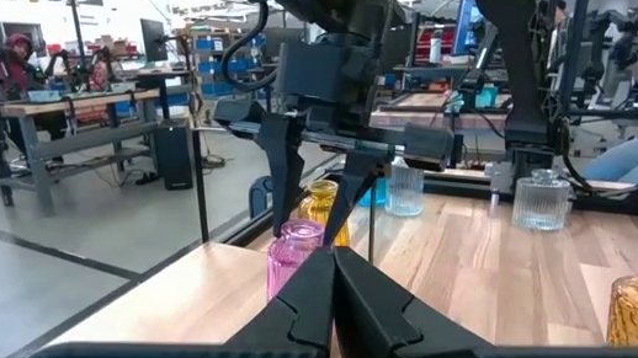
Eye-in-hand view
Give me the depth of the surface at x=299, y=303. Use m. The surface at x=299, y=303 sits about 0.070 m away.
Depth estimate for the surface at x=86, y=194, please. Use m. The surface at x=86, y=194 sits about 3.501 m away.
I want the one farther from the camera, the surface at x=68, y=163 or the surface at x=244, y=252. The surface at x=68, y=163 is more distant.
